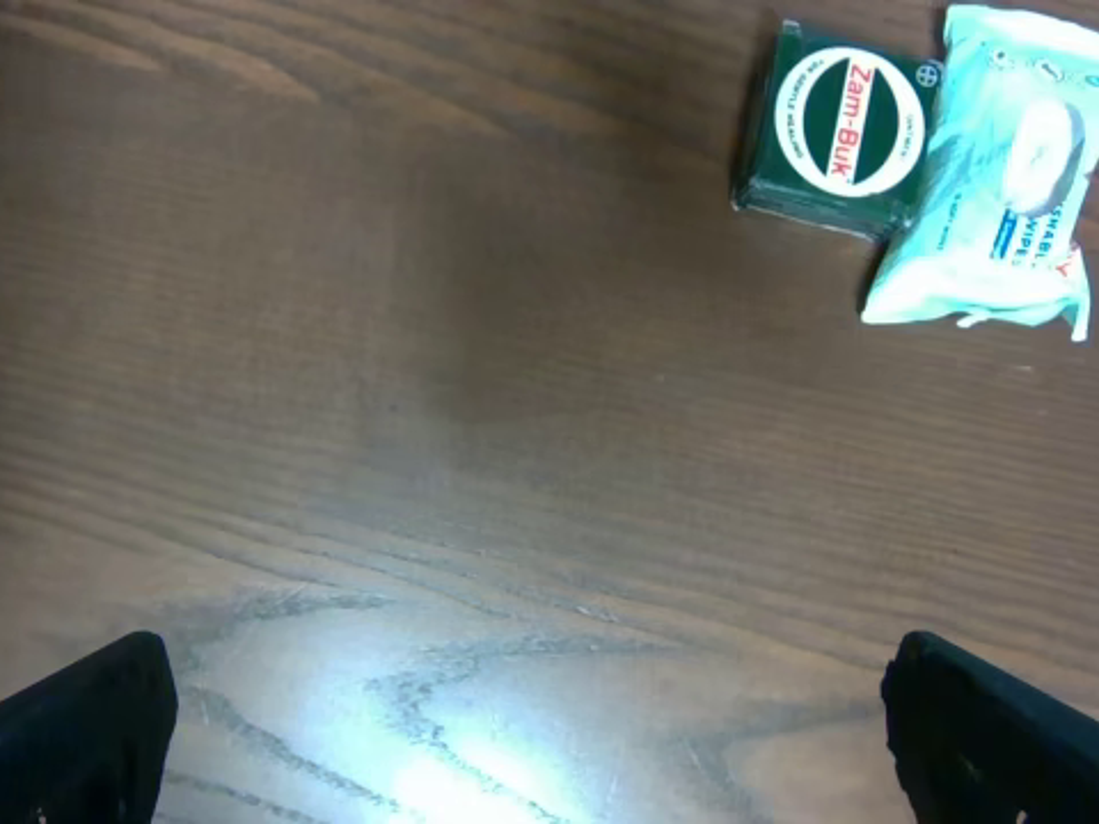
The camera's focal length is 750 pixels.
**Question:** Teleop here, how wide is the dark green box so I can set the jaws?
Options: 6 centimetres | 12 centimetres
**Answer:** 6 centimetres

